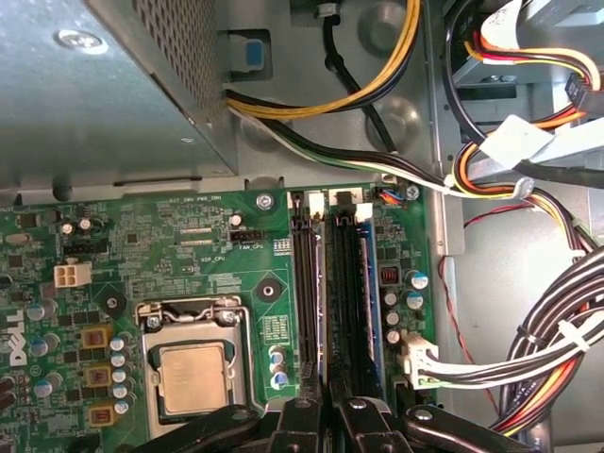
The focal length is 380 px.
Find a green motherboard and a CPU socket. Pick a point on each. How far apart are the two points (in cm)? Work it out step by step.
Green motherboard: at (142, 254), depth ≈ 18.0 cm
CPU socket: at (189, 373), depth ≈ 17.6 cm
Offset across the image ≈ 6.1 cm
Depth offset = 18.0 - 17.6 = 0.4 cm
Distance = √(offset across the image² + depth offset²) = √(6.1² + 0.4²) = 6.1 cm
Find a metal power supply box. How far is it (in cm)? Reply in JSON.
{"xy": [94, 95], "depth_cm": 7.4}
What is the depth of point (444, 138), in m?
0.193
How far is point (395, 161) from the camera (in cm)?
18.0
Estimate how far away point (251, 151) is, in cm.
19.3
